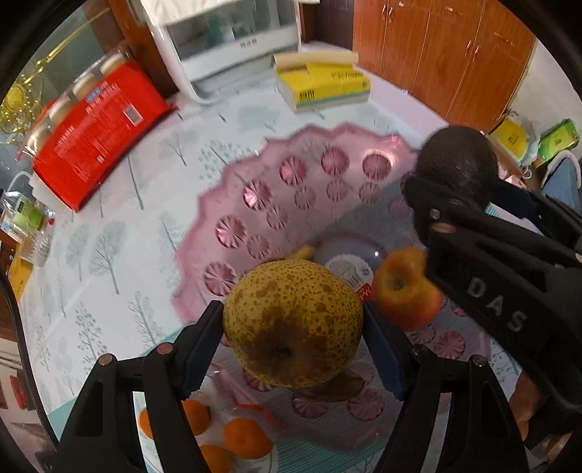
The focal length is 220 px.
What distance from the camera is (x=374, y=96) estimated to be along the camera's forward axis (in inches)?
12.42

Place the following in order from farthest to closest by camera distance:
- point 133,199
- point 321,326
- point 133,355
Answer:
point 133,199 → point 133,355 → point 321,326

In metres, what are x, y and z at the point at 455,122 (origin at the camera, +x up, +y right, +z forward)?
(0.916, 1.226, 1.112)

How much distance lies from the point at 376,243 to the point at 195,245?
0.171 m

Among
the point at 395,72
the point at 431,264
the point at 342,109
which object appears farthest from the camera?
the point at 395,72

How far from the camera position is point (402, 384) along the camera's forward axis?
59 millimetres

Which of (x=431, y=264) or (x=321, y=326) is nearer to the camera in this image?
(x=431, y=264)

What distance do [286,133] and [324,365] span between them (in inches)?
11.65

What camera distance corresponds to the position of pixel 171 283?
22.7 cm

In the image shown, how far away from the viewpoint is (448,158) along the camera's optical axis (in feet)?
0.290

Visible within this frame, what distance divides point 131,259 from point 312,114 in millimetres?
338

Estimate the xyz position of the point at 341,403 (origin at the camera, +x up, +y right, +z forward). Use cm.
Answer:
(-11.6, 3.8, 13.2)

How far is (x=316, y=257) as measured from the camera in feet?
0.715

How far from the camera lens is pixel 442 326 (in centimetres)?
15.3

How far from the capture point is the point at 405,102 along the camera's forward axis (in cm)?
30.8

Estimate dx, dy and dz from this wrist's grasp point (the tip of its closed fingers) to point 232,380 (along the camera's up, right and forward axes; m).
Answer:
(-0.058, -0.039, 0.001)

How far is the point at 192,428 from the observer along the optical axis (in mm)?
142

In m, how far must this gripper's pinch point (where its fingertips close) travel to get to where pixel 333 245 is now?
0.107

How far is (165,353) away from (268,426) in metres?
0.094

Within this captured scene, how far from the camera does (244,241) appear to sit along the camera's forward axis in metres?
0.200

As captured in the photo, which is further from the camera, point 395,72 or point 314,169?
point 395,72

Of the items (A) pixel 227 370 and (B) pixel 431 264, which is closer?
(B) pixel 431 264

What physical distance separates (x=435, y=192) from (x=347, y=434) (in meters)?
0.158

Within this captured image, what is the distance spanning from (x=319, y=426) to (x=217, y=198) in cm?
19.6

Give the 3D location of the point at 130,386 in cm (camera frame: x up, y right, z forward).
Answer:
(-5.6, -6.4, 5.9)

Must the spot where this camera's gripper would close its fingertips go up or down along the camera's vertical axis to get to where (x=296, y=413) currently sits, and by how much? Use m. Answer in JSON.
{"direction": "down", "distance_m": 0.081}

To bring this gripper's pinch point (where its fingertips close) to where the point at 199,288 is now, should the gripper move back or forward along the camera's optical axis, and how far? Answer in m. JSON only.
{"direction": "forward", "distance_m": 0.031}
